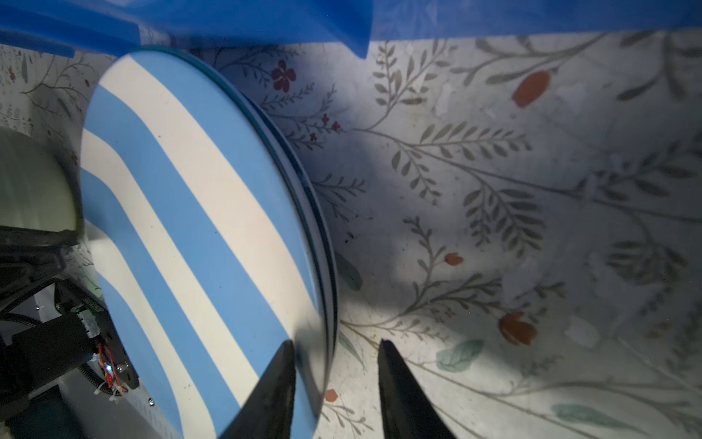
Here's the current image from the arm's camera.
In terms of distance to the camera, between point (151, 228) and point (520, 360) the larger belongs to point (151, 228).
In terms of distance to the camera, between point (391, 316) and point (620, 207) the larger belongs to point (391, 316).
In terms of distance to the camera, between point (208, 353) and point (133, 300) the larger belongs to point (133, 300).
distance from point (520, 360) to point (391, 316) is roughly 5.1cm
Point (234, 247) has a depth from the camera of 10.4cm.
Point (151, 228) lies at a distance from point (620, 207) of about 20.2cm.
